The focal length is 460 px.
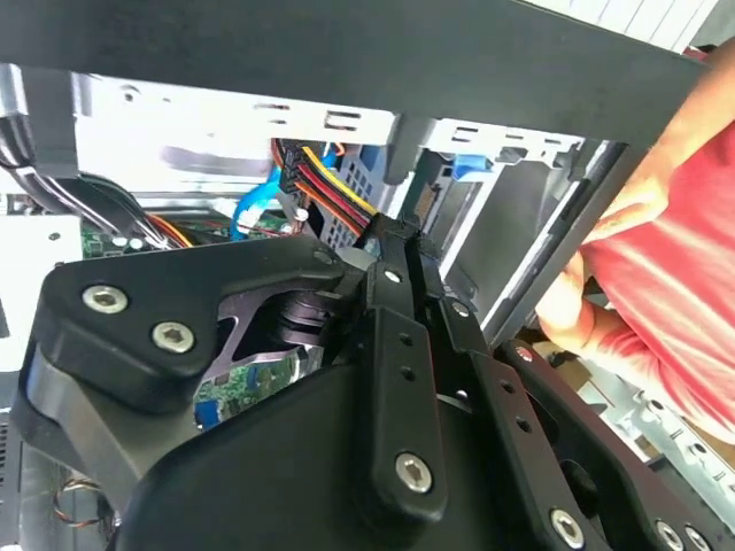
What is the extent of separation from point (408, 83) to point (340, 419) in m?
0.093

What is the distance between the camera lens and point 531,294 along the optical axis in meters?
0.246

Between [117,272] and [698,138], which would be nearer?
[117,272]

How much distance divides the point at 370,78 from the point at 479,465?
0.097m

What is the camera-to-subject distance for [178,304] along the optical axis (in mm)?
80

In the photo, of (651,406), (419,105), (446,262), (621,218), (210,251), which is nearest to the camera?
(210,251)

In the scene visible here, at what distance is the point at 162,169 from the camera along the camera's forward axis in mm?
294

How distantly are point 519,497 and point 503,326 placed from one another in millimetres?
196

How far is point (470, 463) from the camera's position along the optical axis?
8.1cm

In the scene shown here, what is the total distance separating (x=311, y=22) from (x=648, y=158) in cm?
46.5

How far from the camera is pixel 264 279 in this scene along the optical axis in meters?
0.098

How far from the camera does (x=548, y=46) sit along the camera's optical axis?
5.46 inches

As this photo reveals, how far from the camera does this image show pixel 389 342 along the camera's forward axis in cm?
9.0

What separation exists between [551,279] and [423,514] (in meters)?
0.206

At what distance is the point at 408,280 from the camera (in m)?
0.127

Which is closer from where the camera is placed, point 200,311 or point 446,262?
point 200,311

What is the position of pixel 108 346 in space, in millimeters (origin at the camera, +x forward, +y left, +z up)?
(66, 38, -11)

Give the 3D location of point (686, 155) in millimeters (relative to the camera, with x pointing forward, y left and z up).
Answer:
(495, -352, 128)

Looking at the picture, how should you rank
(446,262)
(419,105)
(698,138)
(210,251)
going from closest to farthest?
(210,251)
(419,105)
(446,262)
(698,138)

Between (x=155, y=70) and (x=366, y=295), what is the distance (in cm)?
6.9

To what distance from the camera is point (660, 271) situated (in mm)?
658

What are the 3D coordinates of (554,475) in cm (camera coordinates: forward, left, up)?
(7.7, -3.2, -3.5)

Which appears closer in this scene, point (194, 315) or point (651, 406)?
point (194, 315)
